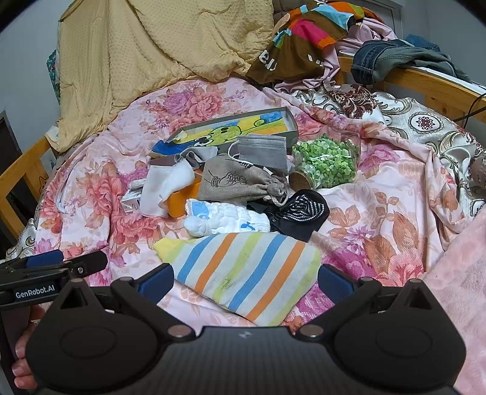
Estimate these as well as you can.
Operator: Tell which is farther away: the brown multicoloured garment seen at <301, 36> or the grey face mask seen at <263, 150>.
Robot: That's the brown multicoloured garment.
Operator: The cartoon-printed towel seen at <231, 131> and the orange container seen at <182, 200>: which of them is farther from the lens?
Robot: The cartoon-printed towel is more distant.
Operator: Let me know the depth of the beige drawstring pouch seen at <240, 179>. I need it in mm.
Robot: Around 346mm.
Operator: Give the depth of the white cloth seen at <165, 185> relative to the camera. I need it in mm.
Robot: 346mm, roughly.
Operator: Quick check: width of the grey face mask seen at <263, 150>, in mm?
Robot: It's about 47mm across.
